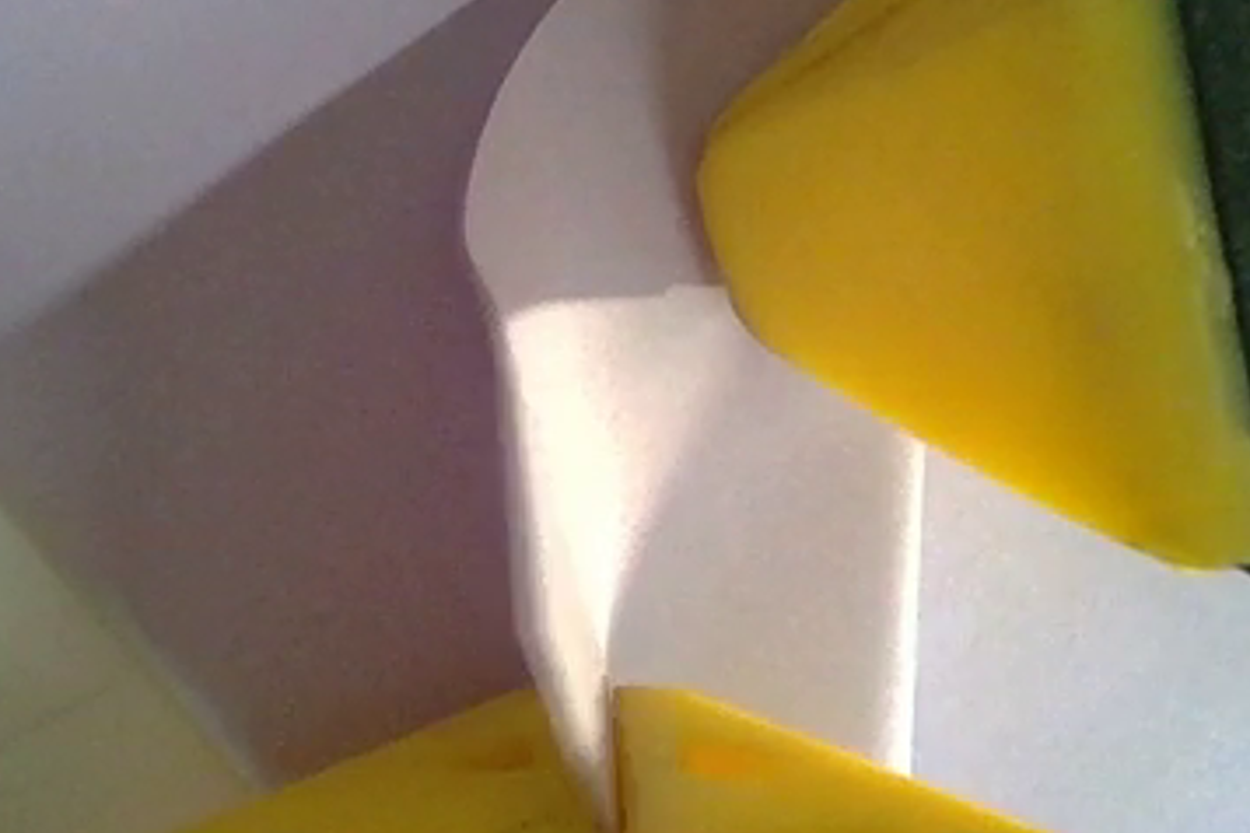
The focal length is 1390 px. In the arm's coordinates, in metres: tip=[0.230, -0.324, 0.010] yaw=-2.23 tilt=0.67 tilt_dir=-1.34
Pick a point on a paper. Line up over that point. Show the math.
Paper: at (712, 512)
Going straight down, the gripper lands at: (589, 743)
Error right in the picture ≈ 0.009 m
Error up in the picture ≈ 0.016 m
Picture right, in the arm's axes = (cos(yaw), sin(yaw)) = (cos(-2.23), sin(-2.23)) = (-0.612, -0.790)
Picture up, in the arm's axes = (-sin(yaw), cos(yaw)) = (0.790, -0.612)
Move = error right × picture right + error up × picture up = 0.009 × (-0.612, -0.790) + 0.016 × (0.790, -0.612) = (0.007, -0.017) m
Goal = tip + move = (0.230, -0.324) + (0.007, -0.017) = (0.237, -0.341) m
Length of the move = √(0.007² + (-0.017)²) = 0.018 m
Lined up before the move (within 0.02 m)? 0.018 < 0.02, so yes
